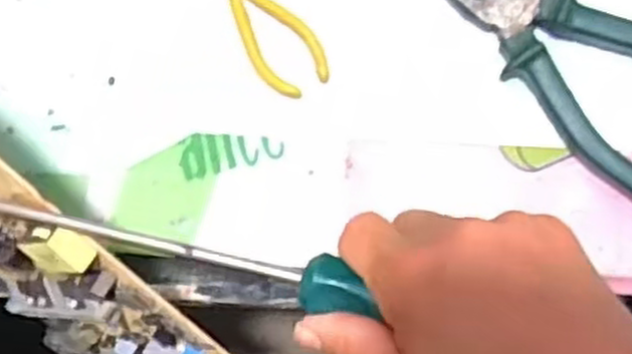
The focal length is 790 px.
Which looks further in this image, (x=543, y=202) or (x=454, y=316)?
(x=543, y=202)

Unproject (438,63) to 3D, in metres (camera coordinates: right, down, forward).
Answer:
(0.068, -0.063, 0.438)

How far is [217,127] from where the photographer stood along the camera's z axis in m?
0.451

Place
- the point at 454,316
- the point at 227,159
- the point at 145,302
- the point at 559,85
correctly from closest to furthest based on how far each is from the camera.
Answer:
the point at 454,316 → the point at 145,302 → the point at 559,85 → the point at 227,159

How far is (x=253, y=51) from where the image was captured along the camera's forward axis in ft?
1.466

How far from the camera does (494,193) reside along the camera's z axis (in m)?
0.419

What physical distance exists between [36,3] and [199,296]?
0.189 metres

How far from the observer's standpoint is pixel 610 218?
41.2 centimetres

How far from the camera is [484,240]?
10.12 inches

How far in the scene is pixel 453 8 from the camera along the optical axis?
425mm

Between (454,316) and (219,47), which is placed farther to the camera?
(219,47)

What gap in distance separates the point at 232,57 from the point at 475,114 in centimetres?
13.9

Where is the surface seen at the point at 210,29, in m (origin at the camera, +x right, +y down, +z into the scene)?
(-0.058, -0.082, 0.453)

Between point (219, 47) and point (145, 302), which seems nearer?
point (145, 302)

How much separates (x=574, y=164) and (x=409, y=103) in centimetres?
9.6

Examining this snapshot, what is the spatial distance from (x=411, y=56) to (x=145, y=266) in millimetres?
191

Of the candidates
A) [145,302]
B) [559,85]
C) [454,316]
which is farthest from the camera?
[559,85]

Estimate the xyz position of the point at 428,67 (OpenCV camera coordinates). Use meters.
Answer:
(0.063, -0.061, 0.439)

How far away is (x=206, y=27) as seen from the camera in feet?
1.489

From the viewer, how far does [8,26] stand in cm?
46.8

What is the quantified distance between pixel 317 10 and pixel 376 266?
8.64 inches

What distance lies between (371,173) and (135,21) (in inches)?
6.27

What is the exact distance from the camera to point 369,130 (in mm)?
441
